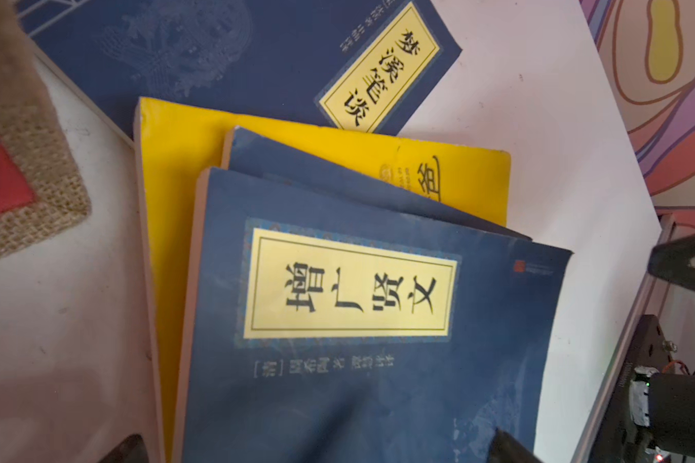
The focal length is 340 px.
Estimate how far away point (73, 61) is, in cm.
11.8
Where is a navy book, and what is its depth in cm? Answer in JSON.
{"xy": [369, 324], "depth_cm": 13.0}
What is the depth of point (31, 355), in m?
0.107
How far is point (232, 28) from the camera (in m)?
0.149
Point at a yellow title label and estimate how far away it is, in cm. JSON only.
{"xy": [372, 84], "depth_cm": 18.6}
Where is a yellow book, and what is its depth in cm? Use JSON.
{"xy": [458, 174], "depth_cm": 19.2}
